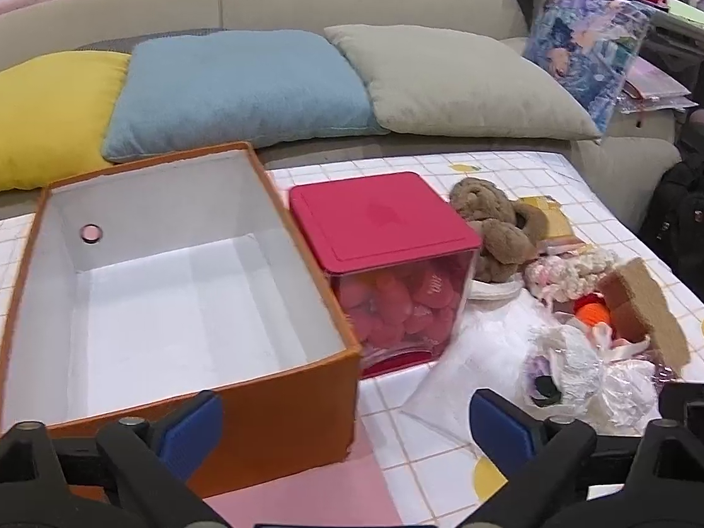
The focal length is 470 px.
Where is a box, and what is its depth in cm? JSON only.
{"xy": [394, 252], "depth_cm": 30.8}
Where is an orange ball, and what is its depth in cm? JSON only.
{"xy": [594, 312], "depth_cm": 38.4}
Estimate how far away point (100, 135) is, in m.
0.595
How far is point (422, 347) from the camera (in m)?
0.375
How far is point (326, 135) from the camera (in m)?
0.704
